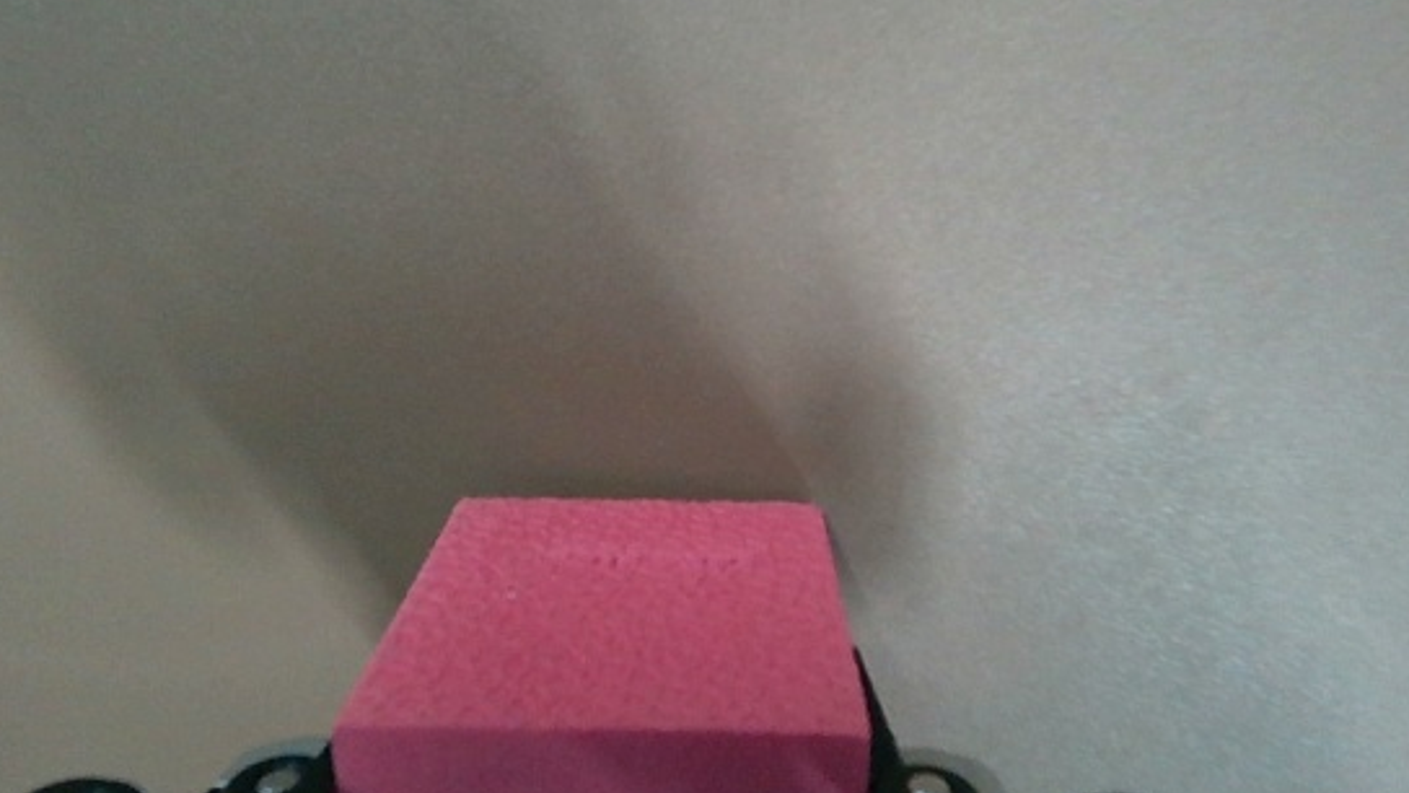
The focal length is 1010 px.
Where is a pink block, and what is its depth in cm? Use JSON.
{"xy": [602, 734], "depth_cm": 10.4}
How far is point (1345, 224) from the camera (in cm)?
14.6
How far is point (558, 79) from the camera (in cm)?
15.5
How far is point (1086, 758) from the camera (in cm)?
17.2
